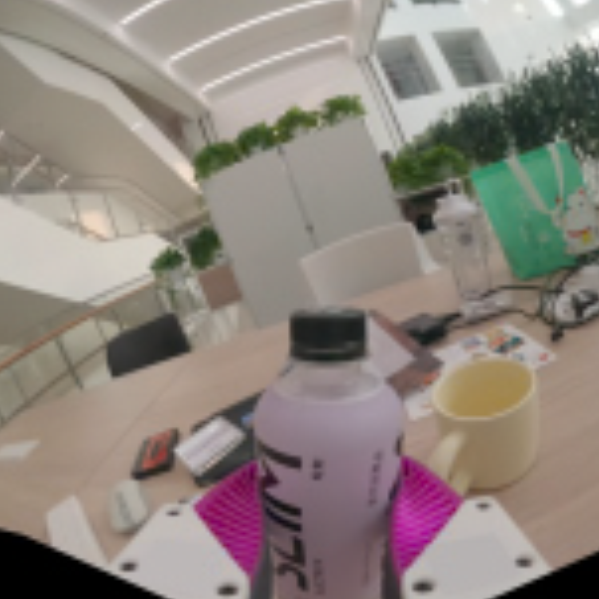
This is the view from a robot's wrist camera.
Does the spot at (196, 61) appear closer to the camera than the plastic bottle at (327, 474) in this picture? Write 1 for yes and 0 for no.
0
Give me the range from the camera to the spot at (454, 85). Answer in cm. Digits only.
481
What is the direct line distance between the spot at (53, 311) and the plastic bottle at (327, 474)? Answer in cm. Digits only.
408
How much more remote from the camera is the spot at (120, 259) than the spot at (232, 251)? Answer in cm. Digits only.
139
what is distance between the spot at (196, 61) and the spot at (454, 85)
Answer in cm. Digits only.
473
